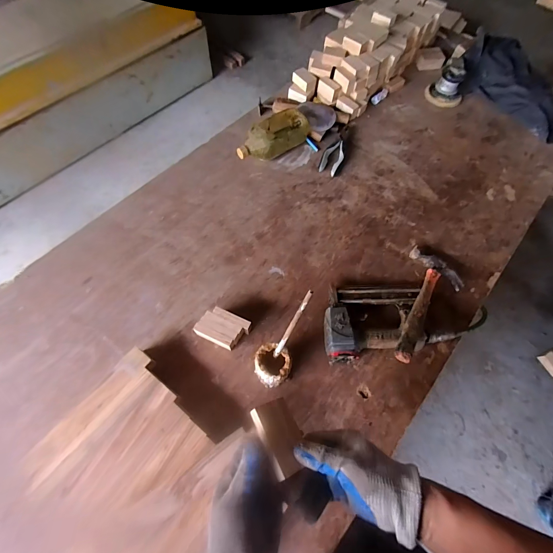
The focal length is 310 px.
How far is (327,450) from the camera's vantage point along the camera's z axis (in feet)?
1.141

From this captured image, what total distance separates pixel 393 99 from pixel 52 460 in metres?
1.245

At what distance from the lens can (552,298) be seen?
1.582 m

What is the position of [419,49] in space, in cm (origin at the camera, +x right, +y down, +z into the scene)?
(47.6, -75.5, 101.8)

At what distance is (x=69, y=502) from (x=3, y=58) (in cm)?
166.3

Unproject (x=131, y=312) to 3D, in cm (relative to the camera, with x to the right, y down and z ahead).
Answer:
(-30.8, 7.6, 65.0)

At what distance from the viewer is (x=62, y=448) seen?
0.509m

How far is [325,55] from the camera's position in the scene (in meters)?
0.891

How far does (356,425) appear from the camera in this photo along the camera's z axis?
0.572 metres

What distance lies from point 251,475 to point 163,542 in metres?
0.268

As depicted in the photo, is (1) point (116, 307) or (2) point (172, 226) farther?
(2) point (172, 226)

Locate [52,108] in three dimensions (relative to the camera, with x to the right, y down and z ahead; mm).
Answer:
(-1021, -765, 1399)

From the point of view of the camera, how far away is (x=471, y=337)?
4.471 feet

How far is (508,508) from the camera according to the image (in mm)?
1141

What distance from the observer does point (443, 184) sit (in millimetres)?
834

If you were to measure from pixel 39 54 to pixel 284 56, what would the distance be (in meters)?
1.473

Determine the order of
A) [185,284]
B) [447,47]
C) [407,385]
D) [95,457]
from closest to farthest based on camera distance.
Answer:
[95,457]
[407,385]
[185,284]
[447,47]

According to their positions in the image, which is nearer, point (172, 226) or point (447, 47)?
point (172, 226)

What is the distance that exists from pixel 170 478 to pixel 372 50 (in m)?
1.150

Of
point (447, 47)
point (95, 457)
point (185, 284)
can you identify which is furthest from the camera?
point (447, 47)

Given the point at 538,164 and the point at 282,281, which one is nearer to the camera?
the point at 282,281

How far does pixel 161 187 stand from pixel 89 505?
663mm

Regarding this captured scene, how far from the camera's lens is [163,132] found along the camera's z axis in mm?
1732
